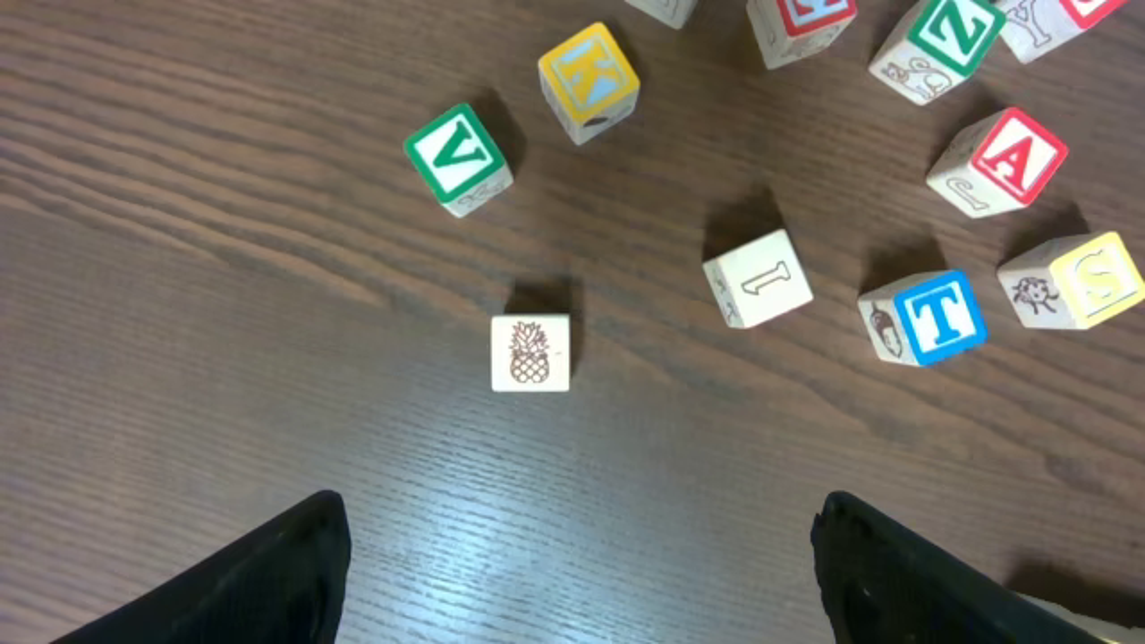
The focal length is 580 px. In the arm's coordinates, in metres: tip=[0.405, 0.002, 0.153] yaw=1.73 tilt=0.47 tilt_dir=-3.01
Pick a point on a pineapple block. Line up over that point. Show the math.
Pineapple block: pixel (530, 356)
Going straight down, the gripper lands at: (567, 404)
Gap right in the image ≈ -0.015 m
Gap up in the image ≈ 0.022 m
Image right, in the arm's axes = (cos(yaw), sin(yaw)) = (cos(1.73), sin(1.73)) = (-0.159, 0.987)
Image up, in the arm's axes = (-sin(yaw), cos(yaw)) = (-0.987, -0.159)
Move = gap right · image right + gap up · image up = -0.015 · (-0.159, 0.987) + 0.022 · (-0.987, -0.159) = (-0.019, -0.018) m
Target = tip + move = (0.405, 0.002) + (-0.019, -0.018) = (0.386, -0.016) m
Length of the move = √((-0.019)² + (-0.018)²) = 0.026 m
Lined up to begin with (within 0.02 m)? 0.026 ≥ 0.02, so no
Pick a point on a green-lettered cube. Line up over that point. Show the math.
Green-lettered cube: pixel (455, 154)
Going straight down, the gripper lands at: (567, 404)
Gap right in the image ≈ -0.045 m
Gap up in the image ≈ 0.099 m
Image right, in the arm's axes = (cos(yaw), sin(yaw)) = (cos(1.73), sin(1.73)) = (-0.159, 0.987)
Image up, in the arm's axes = (-sin(yaw), cos(yaw)) = (-0.987, -0.159)
Move = gap right · image right + gap up · image up = -0.045 · (-0.159, 0.987) + 0.099 · (-0.987, -0.159) = (-0.091, -0.060) m
Target = tip + move = (0.405, 0.002) + (-0.091, -0.060) = (0.314, -0.058) m
Length of the move = √((-0.091)² + (-0.060)²) = 0.109 m
Lined up to begin with (within 0.02 m)? 0.109 ≥ 0.02, so no
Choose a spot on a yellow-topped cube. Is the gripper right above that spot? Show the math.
Yellow-topped cube: pixel (591, 83)
Going straight down, the gripper lands at: (567, 404)
Gap right in the image ≈ 0.007 m
Gap up in the image ≈ 0.127 m
Image right, in the arm's axes = (cos(yaw), sin(yaw)) = (cos(1.73), sin(1.73)) = (-0.159, 0.987)
Image up, in the arm's axes = (-sin(yaw), cos(yaw)) = (-0.987, -0.159)
Move = gap right · image right + gap up · image up = 0.007 · (-0.159, 0.987) + 0.127 · (-0.987, -0.159) = (-0.126, -0.013) m
Target = tip + move = (0.405, 0.002) + (-0.126, -0.013) = (0.279, -0.011) m
Length of the move = √((-0.126)² + (-0.013)²) = 0.127 m
Lined up (within 0.02 m)? 0.127 ≥ 0.02, so no
